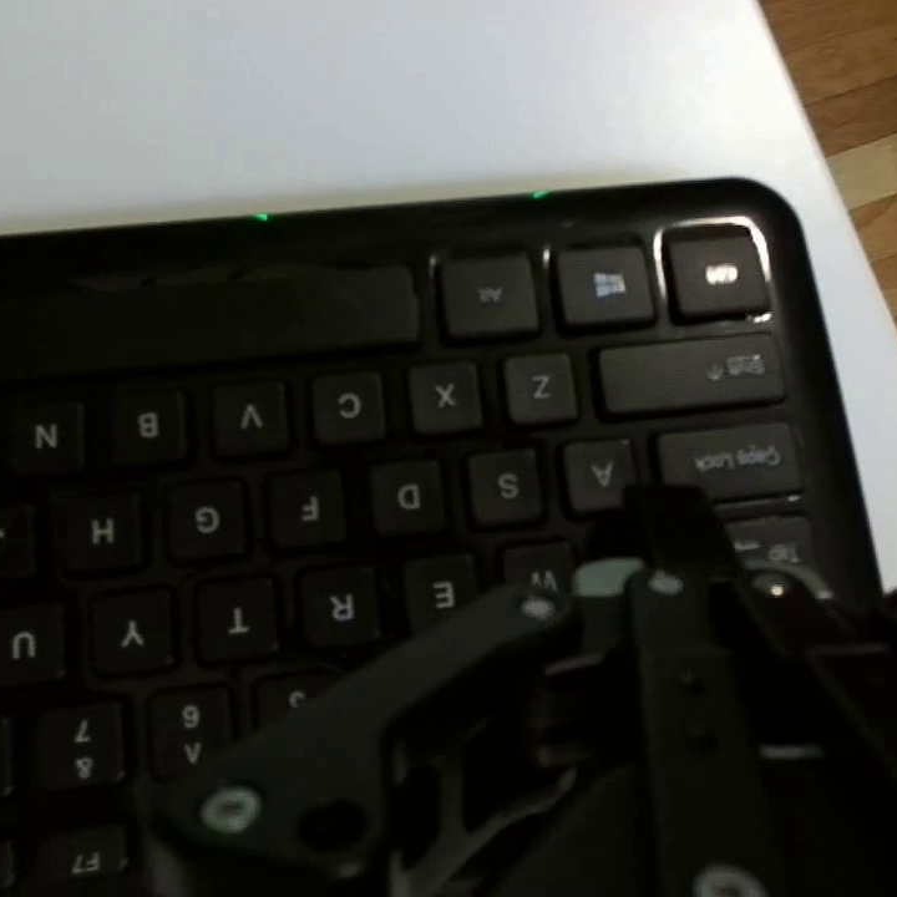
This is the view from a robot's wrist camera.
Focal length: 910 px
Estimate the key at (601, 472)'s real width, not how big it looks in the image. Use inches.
0.5 in
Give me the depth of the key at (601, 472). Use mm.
177 mm
